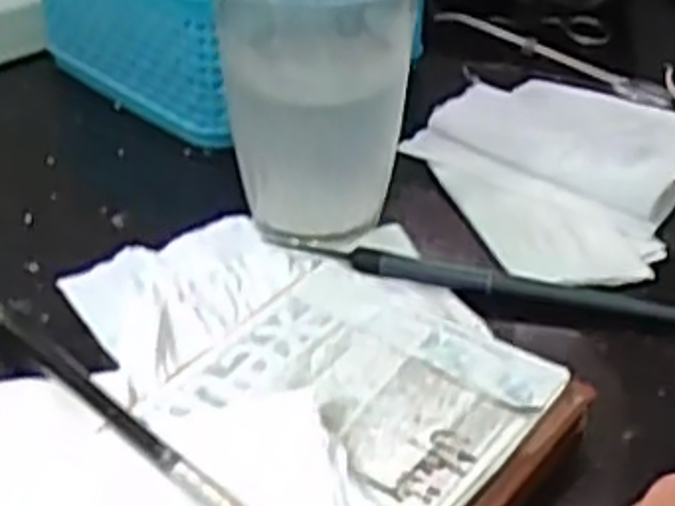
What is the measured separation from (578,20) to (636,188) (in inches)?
8.65

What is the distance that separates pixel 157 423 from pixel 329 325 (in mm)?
58

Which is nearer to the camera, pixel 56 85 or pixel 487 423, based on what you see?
pixel 487 423

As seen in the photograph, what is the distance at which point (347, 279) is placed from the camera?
1.114 ft

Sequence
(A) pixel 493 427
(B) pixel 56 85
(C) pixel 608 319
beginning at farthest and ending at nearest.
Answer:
(B) pixel 56 85
(C) pixel 608 319
(A) pixel 493 427

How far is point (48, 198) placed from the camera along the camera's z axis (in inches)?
16.72

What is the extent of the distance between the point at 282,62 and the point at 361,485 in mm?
139

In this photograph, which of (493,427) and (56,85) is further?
(56,85)

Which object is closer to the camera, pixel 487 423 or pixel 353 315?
pixel 487 423

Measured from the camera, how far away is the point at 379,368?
1.012 ft

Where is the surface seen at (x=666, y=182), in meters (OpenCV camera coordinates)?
(0.120, -0.026, 0.417)

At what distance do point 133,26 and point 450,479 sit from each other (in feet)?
0.828

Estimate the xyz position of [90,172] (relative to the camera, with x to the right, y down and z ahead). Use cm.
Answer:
(-9.4, -3.1, 43.9)

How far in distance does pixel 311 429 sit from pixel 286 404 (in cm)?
1.1

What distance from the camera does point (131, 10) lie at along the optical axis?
45.1 centimetres

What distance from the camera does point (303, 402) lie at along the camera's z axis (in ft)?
0.946

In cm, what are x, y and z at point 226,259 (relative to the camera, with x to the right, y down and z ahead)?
(-3.7, 0.2, 38.6)

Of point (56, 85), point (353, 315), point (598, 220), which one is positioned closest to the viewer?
point (353, 315)

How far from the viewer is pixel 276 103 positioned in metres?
0.358

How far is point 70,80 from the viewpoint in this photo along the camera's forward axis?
508 mm

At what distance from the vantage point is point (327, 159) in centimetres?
37.3

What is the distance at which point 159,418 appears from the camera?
0.294 metres

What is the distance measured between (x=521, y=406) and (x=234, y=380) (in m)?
0.076
